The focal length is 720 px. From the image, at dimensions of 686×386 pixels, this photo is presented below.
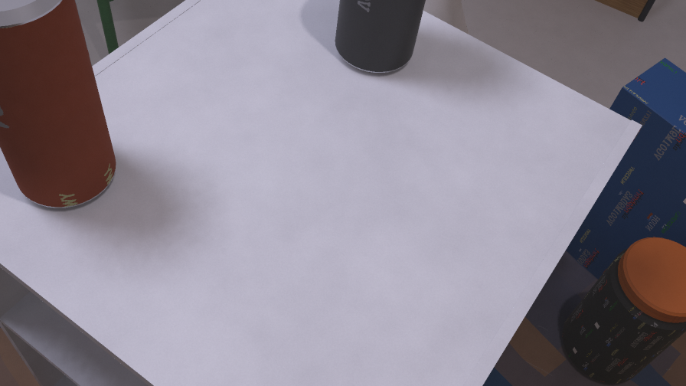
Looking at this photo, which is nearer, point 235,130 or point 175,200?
point 175,200

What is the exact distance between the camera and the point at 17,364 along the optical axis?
0.630m

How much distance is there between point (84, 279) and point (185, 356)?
6.8cm

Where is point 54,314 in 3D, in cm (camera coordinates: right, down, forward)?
(-20.2, 8.5, 50.2)

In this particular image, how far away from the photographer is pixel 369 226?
1.313 feet

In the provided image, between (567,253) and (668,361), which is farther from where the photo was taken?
(567,253)

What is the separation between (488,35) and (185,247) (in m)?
2.006

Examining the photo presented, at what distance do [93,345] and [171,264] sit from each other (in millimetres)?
158

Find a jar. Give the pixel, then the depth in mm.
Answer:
[630,312], 580 mm

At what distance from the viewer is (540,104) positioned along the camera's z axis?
470 mm

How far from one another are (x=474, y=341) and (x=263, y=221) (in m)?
0.129

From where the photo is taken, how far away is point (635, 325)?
0.585 metres

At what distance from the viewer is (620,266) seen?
590 millimetres

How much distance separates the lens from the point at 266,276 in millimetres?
375

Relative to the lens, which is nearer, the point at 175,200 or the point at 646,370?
the point at 175,200

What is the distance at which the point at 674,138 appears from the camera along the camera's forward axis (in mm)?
583

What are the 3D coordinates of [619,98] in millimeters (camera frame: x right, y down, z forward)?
(235, -80, 607)

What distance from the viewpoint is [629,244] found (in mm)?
681
